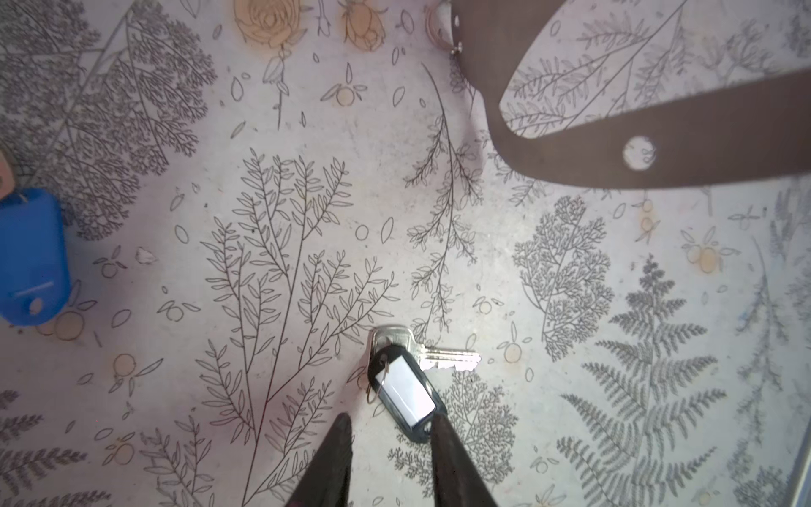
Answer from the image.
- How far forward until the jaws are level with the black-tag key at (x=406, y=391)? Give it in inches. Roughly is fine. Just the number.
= 1
